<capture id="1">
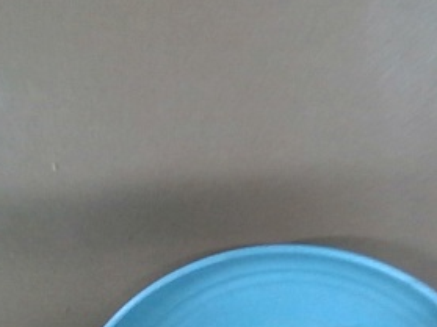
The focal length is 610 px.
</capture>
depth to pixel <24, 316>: 0.282 m
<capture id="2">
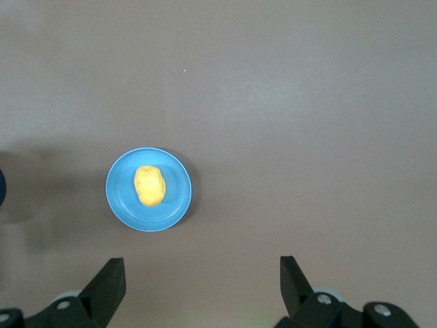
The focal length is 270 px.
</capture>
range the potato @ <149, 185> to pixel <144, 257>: 0.202 m
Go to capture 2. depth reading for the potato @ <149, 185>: 0.577 m
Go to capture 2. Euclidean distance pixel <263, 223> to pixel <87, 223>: 0.429 m
